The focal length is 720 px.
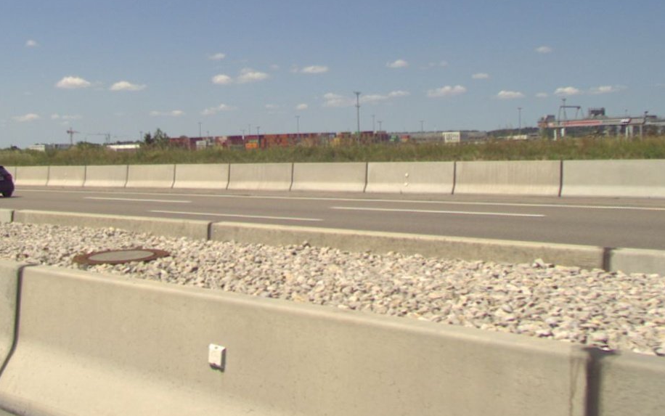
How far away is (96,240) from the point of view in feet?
22.3

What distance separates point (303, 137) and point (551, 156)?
11489 millimetres

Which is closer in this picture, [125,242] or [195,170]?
[125,242]

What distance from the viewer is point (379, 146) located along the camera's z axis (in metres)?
31.8

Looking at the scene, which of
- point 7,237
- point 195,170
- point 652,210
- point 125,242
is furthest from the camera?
point 195,170

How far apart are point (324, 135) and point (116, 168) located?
35.8 feet

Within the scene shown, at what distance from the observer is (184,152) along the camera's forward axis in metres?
39.2

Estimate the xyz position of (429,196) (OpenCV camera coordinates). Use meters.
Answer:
(3.24, -0.43, 25.29)

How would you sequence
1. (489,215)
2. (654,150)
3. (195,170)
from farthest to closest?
(195,170)
(654,150)
(489,215)

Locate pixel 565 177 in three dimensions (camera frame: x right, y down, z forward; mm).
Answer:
(7044, -961, 23276)

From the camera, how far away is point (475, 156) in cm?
2848

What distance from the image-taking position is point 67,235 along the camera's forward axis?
734cm

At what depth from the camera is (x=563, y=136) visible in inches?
1063

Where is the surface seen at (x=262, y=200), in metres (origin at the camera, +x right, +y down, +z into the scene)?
(-2.48, -0.27, 25.24)

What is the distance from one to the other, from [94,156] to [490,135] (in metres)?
24.8

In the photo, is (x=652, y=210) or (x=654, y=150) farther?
(x=654, y=150)

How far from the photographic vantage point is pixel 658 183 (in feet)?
71.7

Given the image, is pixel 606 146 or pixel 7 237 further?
pixel 606 146

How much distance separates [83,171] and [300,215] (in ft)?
75.7

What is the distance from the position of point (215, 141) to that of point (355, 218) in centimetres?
2149

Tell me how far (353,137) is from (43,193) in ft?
44.5

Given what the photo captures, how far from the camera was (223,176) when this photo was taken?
31.6 metres

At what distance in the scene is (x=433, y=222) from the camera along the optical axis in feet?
52.4
